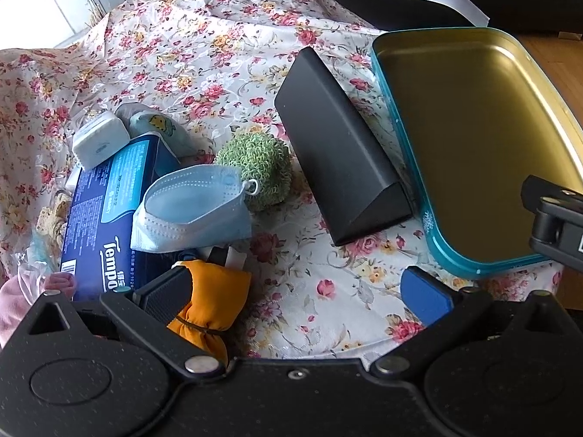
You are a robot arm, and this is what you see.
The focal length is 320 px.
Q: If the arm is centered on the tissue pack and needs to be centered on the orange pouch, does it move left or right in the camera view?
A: right
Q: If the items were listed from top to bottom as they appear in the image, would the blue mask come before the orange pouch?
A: yes
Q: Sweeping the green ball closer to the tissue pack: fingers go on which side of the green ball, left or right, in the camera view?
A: right
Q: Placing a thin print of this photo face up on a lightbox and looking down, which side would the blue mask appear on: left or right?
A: left
